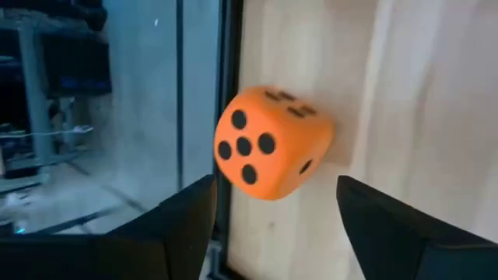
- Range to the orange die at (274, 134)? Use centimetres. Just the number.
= 20.1
